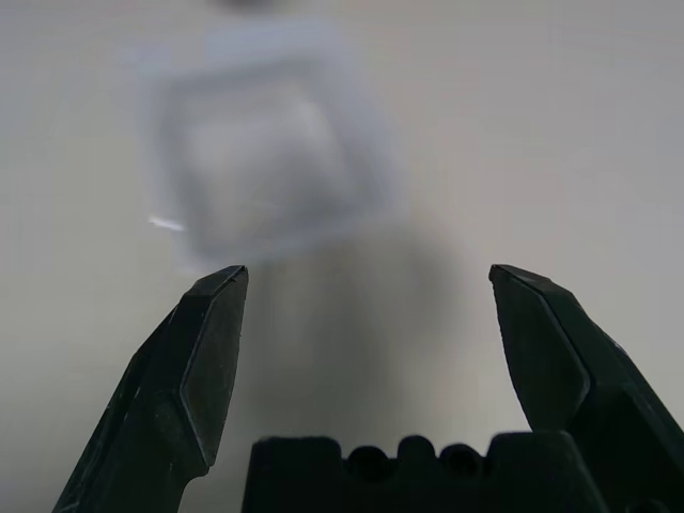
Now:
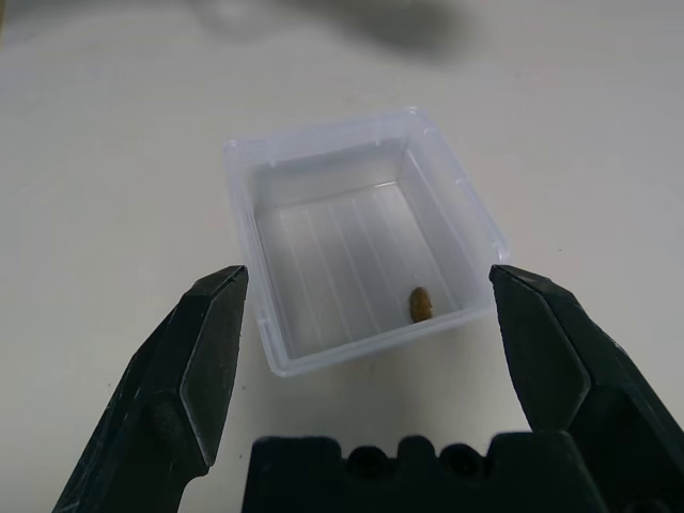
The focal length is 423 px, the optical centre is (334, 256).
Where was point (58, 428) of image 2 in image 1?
[15, 340]
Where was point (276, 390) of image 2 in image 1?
hidden
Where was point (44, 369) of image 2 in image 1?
out of view
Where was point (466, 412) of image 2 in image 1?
[397, 304]
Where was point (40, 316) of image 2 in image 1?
out of view
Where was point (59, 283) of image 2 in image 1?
out of view
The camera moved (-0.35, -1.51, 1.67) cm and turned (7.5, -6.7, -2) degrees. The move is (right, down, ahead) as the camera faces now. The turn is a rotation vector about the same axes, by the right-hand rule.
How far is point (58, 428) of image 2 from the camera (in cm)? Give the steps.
Same point in image 1: (15, 340)
Lens distortion: small
Without the rotation = (15, 340) rotated by (-7.5, 6.7, 2) degrees = (75, 380)
Shift in y = 380 − 428 = -48 px
Pixels from centre = 380 − 256 = 124 px
Depth = (focal length × move down − pixels from centre × move ahead) / shift = (423 × (-1.51) − 124 × 1.67) / (-48) = (-638.73 − 207.08) / (-48) = -845.81 / (-48) = 17.6 cm
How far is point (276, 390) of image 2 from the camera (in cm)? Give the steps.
Same point in image 1: hidden, so can't triangulate
Estimated depth ≈ 18.3 cm
